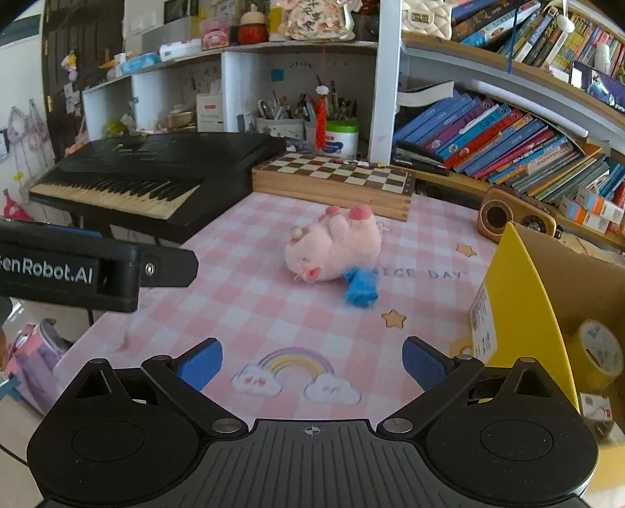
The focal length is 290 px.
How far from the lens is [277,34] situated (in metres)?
0.497

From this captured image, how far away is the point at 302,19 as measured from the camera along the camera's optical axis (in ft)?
1.368

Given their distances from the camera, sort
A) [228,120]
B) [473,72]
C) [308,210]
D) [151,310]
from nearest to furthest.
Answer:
[151,310]
[308,210]
[473,72]
[228,120]

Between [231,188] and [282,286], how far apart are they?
0.256 meters

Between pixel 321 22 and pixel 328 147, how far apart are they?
295 millimetres

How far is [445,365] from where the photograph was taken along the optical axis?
0.094 metres

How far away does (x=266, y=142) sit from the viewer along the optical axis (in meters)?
0.605

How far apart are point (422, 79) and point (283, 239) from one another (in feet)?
2.055

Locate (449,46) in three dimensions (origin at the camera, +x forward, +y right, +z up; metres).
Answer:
(0.384, 0.255, 0.422)

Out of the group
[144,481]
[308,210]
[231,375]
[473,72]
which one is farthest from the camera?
[473,72]

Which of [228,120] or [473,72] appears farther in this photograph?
[228,120]

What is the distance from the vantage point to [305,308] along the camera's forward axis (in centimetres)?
30.0

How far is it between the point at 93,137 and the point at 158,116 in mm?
402

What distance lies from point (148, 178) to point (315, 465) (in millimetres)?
680

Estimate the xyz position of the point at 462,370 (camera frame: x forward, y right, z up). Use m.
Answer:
(0.079, 0.046, -0.031)

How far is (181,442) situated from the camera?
0.046 meters

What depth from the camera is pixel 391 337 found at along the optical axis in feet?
0.889

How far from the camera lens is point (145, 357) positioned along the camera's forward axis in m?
0.235

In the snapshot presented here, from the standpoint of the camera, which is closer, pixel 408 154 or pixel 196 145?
pixel 408 154

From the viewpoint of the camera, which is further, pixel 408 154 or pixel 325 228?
pixel 408 154

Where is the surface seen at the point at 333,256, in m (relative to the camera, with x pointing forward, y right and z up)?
(0.297, 0.020, 0.014)

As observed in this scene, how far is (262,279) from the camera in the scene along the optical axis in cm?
33.3

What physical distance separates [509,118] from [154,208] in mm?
742
